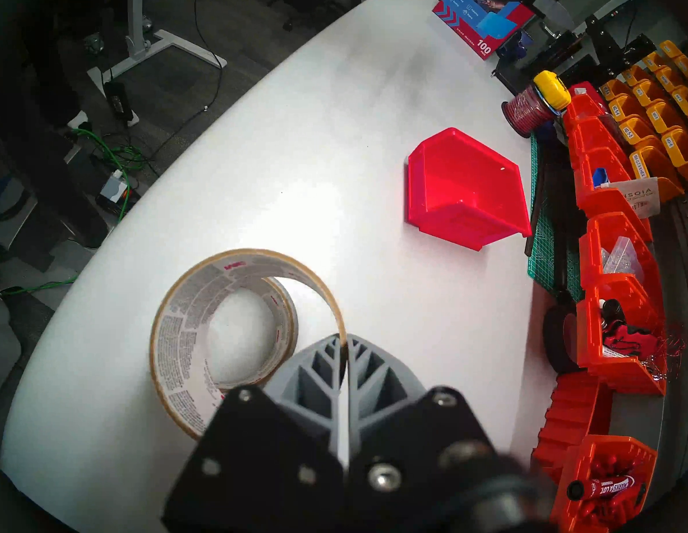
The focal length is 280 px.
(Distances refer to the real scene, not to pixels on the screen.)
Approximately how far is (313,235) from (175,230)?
0.124m

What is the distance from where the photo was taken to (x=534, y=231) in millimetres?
448

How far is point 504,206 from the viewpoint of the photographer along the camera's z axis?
0.353 meters

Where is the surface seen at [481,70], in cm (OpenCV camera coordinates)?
(32.3, -45.9, 58.2)

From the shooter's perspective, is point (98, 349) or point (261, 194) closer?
point (98, 349)

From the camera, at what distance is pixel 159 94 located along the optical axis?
3.737 ft

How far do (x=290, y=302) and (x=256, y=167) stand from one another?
14.7cm

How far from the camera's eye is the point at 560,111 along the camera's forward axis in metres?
0.504

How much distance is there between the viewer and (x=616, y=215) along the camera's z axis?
0.311 m

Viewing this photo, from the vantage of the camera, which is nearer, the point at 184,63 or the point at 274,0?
the point at 184,63

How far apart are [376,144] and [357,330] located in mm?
237

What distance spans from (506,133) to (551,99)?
11.5 centimetres

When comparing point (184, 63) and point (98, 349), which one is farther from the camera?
point (184, 63)

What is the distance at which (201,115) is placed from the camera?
1200mm

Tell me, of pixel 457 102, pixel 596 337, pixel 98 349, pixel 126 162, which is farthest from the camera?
pixel 126 162

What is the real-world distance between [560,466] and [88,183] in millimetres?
1273

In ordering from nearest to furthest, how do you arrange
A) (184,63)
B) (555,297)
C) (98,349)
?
(98,349)
(555,297)
(184,63)

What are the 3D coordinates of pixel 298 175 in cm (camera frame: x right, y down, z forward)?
(-4.8, -9.6, 29.3)

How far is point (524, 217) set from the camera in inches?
12.68

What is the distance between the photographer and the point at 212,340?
0.217 meters

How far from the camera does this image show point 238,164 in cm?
26.8

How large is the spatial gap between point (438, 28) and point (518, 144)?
335 mm

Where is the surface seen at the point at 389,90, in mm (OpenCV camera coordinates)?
(70, -268, 403)
